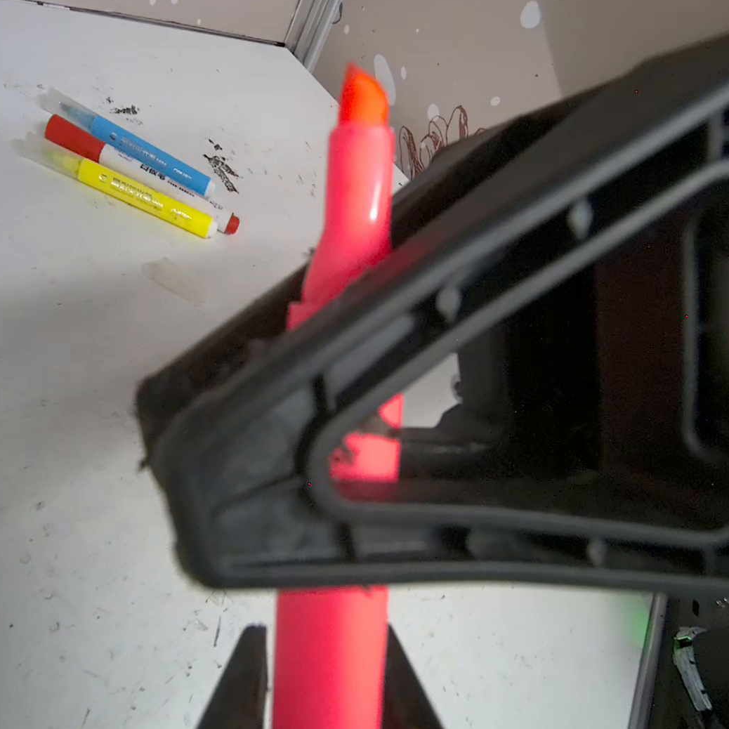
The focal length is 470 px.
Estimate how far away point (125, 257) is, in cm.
31.4
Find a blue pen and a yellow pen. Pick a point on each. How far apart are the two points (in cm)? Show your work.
Blue pen: pixel (57, 103), depth ≈ 36.4 cm
Yellow pen: pixel (109, 182), depth ≈ 33.1 cm
Gap across the image ≈ 8.7 cm
Depth gap = 36.4 − 33.1 = 3.3 cm
Total distance = √(gap across the image² + depth gap²) = √(8.7² + 3.3²) = 9.3 cm
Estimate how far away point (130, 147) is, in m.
0.361
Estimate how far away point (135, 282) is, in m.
0.306
